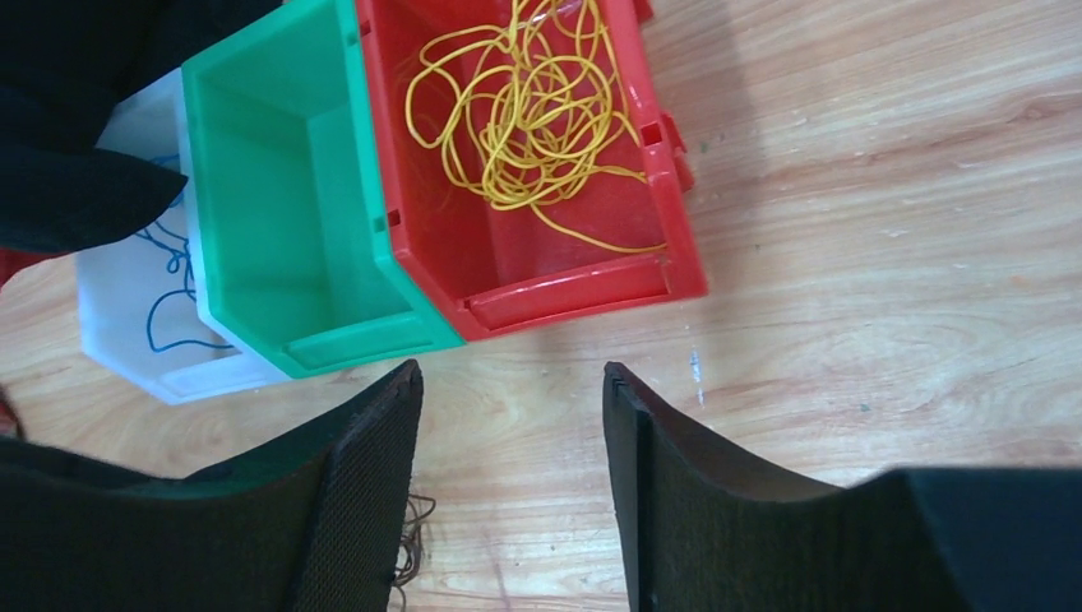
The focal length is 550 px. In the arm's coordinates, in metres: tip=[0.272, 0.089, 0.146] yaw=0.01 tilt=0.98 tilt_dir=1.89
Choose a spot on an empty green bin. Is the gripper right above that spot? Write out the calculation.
Empty green bin: pixel (295, 190)
Going straight down, the gripper lands at: (638, 355)
Error right in the picture ≈ -0.210 m
Error up in the picture ≈ 0.099 m
Picture right, in the arm's axes = (cos(yaw), sin(yaw)) = (cos(0.01), sin(0.01)) = (1.000, 0.010)
Picture up, in the arm's axes = (-sin(yaw), cos(yaw)) = (-0.010, 1.000)
Move = error right × picture right + error up × picture up = -0.210 × (1.000, 0.010) + 0.099 × (-0.010, 1.000) = (-0.211, 0.097) m
Goal = tip + move = (0.272, 0.089) + (-0.211, 0.097) = (0.061, 0.186) m
Length of the move = √((-0.211)² + 0.097²) = 0.232 m
Lined up (within 0.02 m)? 0.232 ≥ 0.02, so no
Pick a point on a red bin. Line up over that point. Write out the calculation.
Red bin: pixel (563, 287)
Going straight down, the gripper lands at: (638, 355)
Error right in the picture ≈ -0.023 m
Error up in the picture ≈ 0.031 m
Picture right, in the arm's axes = (cos(yaw), sin(yaw)) = (cos(0.01), sin(0.01)) = (1.000, 0.010)
Picture up, in the arm's axes = (-sin(yaw), cos(yaw)) = (-0.010, 1.000)
Move = error right × picture right + error up × picture up = -0.023 × (1.000, 0.010) + 0.031 × (-0.010, 1.000) = (-0.023, 0.031) m
Goal = tip + move = (0.272, 0.089) + (-0.023, 0.031) = (0.249, 0.120) m
Length of the move = √((-0.023)² + 0.031²) = 0.039 m
Lined up before moving (within 0.02 m)? 0.039 ≥ 0.02, so no
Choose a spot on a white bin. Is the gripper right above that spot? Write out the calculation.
White bin: pixel (120, 319)
Going straight down, the gripper lands at: (638, 355)
Error right in the picture ≈ -0.316 m
Error up in the picture ≈ 0.019 m
Picture right, in the arm's axes = (cos(yaw), sin(yaw)) = (cos(0.01), sin(0.01)) = (1.000, 0.010)
Picture up, in the arm's axes = (-sin(yaw), cos(yaw)) = (-0.010, 1.000)
Move = error right × picture right + error up × picture up = -0.316 × (1.000, 0.010) + 0.019 × (-0.010, 1.000) = (-0.316, 0.016) m
Goal = tip + move = (0.272, 0.089) + (-0.316, 0.016) = (-0.044, 0.105) m
Length of the move = √((-0.316)² + 0.016²) = 0.316 m
Lined up (within 0.02 m)? 0.316 ≥ 0.02, so no
